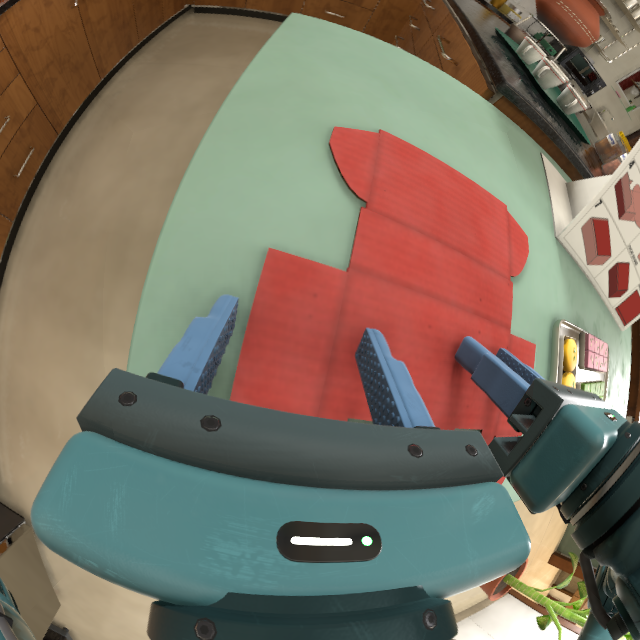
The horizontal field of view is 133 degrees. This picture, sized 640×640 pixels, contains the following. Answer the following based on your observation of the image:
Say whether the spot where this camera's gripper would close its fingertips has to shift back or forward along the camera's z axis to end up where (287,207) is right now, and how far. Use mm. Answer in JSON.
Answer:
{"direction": "forward", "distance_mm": 20}

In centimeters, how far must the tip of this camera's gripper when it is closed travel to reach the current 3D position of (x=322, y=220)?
7.7

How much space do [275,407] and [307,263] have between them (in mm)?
89

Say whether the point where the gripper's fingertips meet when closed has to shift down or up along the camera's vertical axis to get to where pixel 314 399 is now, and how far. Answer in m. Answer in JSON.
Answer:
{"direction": "down", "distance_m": 0.043}

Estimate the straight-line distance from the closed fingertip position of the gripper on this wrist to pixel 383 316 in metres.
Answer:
0.060

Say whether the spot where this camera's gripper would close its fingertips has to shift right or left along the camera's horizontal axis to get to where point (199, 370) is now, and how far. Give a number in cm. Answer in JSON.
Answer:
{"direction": "left", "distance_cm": 2.9}

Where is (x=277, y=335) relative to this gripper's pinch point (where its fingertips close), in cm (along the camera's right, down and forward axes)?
(-1.4, 0.5, 0.7)

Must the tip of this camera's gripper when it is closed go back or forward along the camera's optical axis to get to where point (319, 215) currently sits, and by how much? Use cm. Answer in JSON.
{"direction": "forward", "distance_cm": 2.6}

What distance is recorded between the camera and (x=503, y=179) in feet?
0.827

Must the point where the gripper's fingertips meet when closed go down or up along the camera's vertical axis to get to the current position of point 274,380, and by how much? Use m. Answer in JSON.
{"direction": "down", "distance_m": 0.031}

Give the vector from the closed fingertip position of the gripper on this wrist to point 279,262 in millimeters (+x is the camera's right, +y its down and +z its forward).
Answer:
(-13, -39, 12)

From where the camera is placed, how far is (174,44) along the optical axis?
92.3 cm

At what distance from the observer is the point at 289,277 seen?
165mm

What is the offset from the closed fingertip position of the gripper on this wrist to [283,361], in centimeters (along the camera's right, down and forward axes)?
(-1.0, 2.0, 0.7)

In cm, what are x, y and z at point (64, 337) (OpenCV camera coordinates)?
(-95.9, 6.6, 72.4)

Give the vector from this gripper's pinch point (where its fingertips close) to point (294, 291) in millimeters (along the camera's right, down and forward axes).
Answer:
(-4, -22, 13)

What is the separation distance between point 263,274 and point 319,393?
0.259 feet

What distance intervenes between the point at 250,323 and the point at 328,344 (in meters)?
0.048

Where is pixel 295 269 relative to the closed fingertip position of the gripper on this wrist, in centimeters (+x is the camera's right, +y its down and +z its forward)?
(-0.4, -3.5, 1.4)

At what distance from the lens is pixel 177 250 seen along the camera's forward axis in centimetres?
15.0
